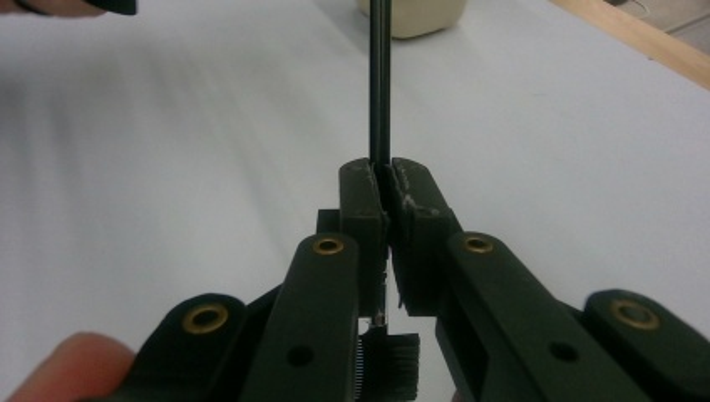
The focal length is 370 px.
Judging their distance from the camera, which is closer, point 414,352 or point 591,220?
point 414,352

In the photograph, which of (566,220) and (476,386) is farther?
(566,220)

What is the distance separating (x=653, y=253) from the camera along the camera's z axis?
0.20 meters

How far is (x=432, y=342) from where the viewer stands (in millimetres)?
170

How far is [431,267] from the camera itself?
81 mm

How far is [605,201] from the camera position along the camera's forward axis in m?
0.22

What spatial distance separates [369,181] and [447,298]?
0.116ft

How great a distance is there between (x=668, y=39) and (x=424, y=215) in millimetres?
455

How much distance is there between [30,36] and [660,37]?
1.917ft

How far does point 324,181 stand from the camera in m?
0.22

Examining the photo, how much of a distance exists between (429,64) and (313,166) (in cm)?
14.1

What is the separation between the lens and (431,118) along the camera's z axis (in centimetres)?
25.8

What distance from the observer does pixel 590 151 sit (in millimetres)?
246

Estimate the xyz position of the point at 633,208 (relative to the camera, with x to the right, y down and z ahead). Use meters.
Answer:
(0.170, 0.005, 0.219)

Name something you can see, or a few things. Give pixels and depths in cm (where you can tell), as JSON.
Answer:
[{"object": "pen", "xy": [379, 82]}, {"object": "cup", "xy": [411, 20], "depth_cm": 29.4}]

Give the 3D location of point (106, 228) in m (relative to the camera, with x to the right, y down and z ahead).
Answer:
(-0.137, 0.015, 0.200)

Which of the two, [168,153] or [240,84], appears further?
[240,84]

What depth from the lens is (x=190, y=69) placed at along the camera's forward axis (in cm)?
28.0
